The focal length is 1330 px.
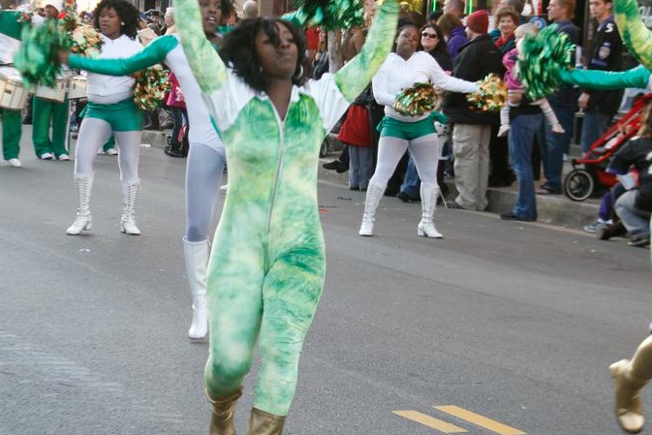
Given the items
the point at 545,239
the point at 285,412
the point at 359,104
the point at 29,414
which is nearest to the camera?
the point at 285,412

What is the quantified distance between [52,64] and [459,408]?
2.57 meters

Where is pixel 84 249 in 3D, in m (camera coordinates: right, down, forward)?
(-1.92, 0.25, 10.67)

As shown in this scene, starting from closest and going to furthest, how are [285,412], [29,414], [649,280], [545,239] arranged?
1. [285,412]
2. [29,414]
3. [649,280]
4. [545,239]

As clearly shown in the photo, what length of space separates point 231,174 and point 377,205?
9.09 m

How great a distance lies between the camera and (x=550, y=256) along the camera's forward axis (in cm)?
1210

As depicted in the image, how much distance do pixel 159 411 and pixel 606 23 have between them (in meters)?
9.28

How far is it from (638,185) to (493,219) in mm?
2598

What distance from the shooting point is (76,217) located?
1233 centimetres

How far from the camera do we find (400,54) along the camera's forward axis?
42.4ft

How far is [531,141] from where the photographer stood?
14.4 metres

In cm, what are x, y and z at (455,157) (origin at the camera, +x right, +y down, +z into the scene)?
(150, -69, 1531)

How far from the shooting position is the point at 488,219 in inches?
577

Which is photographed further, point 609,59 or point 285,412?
point 609,59

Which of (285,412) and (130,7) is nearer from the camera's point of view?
(285,412)

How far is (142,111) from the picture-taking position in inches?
438

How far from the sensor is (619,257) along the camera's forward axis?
40.1 feet

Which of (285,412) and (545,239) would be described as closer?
(285,412)

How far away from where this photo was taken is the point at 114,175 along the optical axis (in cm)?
1664

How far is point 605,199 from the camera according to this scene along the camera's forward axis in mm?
13344

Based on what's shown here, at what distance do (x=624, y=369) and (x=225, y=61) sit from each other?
214cm

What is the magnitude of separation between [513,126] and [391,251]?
3.32 metres

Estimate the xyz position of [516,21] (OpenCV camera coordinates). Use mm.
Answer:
(2183, -2239, 15144)
